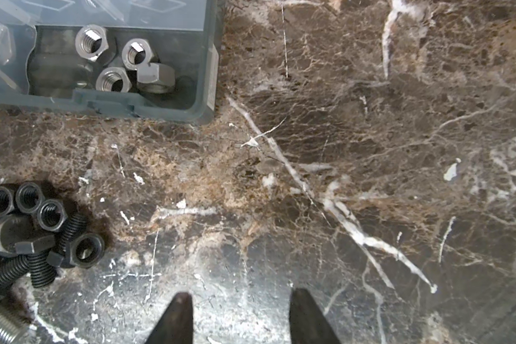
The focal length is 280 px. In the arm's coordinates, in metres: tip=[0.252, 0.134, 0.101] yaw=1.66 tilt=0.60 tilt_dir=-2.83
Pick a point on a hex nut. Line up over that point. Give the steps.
Hex nut: at (155, 74)
Spot straight below the gripper: (260, 245)
Gap right in the picture ~ -0.062 m
Gap up in the picture ~ 0.100 m
Picture right, in the arm's axes = (cos(yaw), sin(yaw)) = (cos(1.66), sin(1.66)) = (-0.089, 0.996)
Picture up, in the arm's axes = (-sin(yaw), cos(yaw)) = (-0.996, -0.089)
Move = gap right * picture right + gap up * picture up = -0.062 * (-0.089, 0.996) + 0.100 * (-0.996, -0.089) = (-0.094, -0.071) m
New position = tip + move = (0.252, 0.134) + (-0.094, -0.071) = (0.158, 0.063) m
Distance to move = sqrt((-0.094)**2 + (-0.071)**2) = 0.118 m
Lined up before moving (within 0.02 m)? 0.118 >= 0.02, so no
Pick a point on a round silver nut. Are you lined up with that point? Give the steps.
Round silver nut: at (138, 53)
Spot straight below the gripper: (260, 245)
Gap right in the picture ~ -0.087 m
Gap up in the picture ~ 0.125 m
Picture right, in the arm's axes = (cos(yaw), sin(yaw)) = (cos(1.66), sin(1.66)) = (-0.089, 0.996)
Picture up, in the arm's axes = (-sin(yaw), cos(yaw)) = (-0.996, -0.089)
Move = gap right * picture right + gap up * picture up = -0.087 * (-0.089, 0.996) + 0.125 * (-0.996, -0.089) = (-0.117, -0.098) m
New position = tip + move = (0.252, 0.134) + (-0.117, -0.098) = (0.135, 0.036) m
Distance to move = sqrt((-0.117)**2 + (-0.098)**2) = 0.153 m
Lined up (within 0.02 m)? 0.153 >= 0.02, so no
